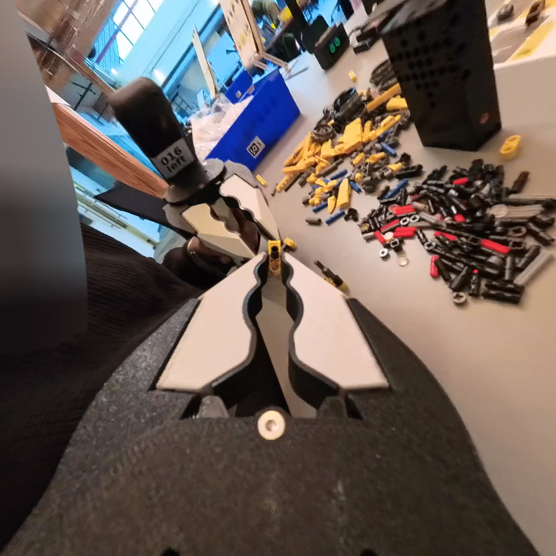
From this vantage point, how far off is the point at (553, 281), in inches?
4.8 in
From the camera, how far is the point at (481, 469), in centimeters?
4.9 cm
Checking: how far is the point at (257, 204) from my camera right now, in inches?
7.9 in
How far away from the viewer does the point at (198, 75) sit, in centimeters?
499.1 cm
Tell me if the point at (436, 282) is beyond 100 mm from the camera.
yes
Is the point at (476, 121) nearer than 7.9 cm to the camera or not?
no
